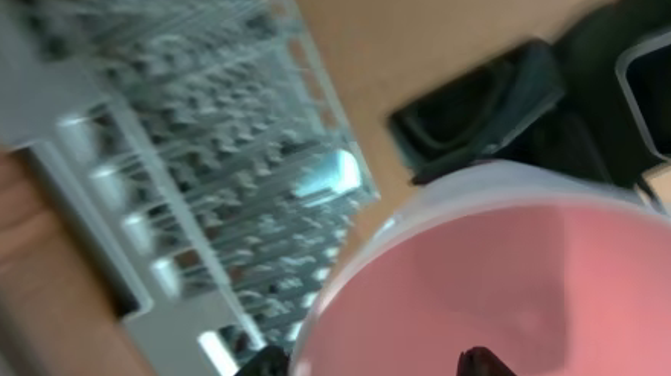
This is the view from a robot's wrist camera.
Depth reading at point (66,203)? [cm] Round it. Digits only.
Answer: 38
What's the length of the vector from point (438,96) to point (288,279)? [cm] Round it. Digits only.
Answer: 43
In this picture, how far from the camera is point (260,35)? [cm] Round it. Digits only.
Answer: 74
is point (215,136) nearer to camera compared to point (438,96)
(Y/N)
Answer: N
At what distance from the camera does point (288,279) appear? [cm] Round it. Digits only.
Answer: 58
